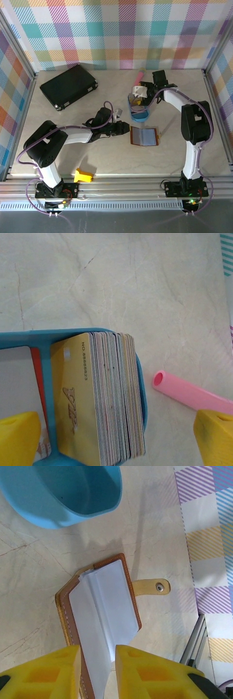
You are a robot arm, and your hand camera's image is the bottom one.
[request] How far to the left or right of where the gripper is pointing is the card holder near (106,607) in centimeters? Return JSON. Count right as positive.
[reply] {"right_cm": 1.0}
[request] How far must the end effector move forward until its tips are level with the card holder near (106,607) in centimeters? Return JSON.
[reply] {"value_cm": 9.8}
